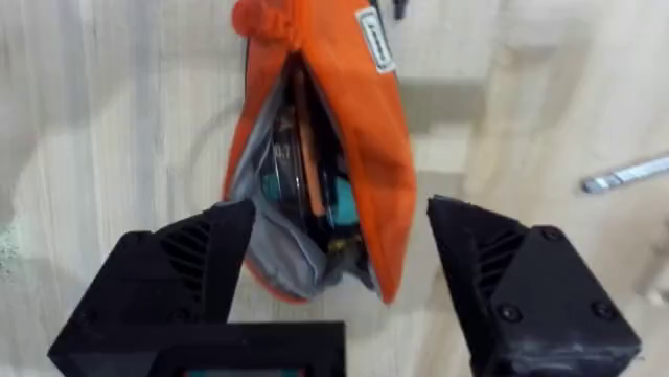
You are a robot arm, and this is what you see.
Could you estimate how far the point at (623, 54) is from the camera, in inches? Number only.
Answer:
10.6
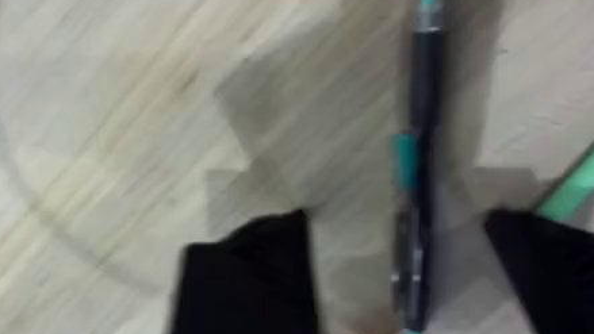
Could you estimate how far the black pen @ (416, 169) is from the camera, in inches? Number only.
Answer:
7.7
